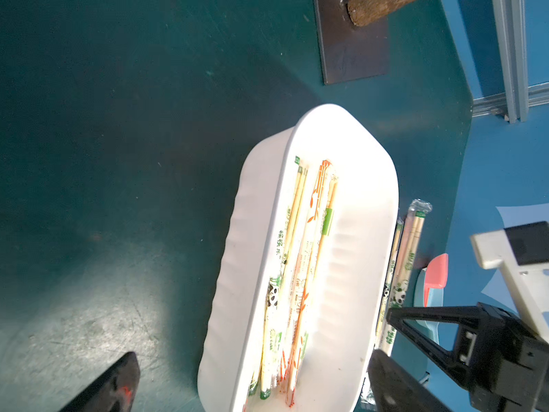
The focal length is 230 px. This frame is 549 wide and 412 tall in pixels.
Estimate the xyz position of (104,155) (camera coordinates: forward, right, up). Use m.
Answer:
(0.120, -0.093, 0.026)

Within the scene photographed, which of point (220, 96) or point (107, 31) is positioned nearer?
point (107, 31)

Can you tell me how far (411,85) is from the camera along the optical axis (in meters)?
0.38

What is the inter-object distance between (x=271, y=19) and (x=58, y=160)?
0.18 m

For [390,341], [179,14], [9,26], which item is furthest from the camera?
[390,341]

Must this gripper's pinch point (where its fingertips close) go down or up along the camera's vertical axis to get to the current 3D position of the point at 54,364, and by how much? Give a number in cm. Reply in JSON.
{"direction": "down", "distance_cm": 2.5}

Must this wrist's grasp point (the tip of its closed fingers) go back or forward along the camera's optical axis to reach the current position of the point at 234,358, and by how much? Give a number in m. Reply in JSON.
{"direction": "forward", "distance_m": 0.038}

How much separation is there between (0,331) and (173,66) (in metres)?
0.16

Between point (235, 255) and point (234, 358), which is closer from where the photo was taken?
point (234, 358)

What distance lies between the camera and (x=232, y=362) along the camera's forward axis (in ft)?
0.43

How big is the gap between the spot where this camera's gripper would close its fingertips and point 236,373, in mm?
46

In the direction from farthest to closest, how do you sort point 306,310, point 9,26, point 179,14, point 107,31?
point 306,310 > point 179,14 > point 107,31 > point 9,26

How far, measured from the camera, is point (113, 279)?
12.6 centimetres

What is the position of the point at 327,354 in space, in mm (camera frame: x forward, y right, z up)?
(245, 55, -149)

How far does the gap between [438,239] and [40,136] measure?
69.2 cm

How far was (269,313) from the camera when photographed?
198 millimetres

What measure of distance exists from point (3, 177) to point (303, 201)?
192 mm

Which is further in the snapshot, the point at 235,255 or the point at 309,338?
the point at 309,338

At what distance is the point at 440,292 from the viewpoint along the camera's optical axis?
58.0 centimetres

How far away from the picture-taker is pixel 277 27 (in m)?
0.19

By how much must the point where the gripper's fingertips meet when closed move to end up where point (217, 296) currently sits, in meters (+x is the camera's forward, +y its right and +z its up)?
(0.075, -0.035, -0.010)

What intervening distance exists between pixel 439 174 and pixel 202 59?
54.1 cm

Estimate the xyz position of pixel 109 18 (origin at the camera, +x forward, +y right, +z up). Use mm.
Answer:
(117, -87, 92)

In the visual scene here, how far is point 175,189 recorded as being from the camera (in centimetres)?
14.7

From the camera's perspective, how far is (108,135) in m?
0.12

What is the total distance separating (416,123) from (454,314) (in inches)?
11.47

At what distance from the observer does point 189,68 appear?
0.485ft
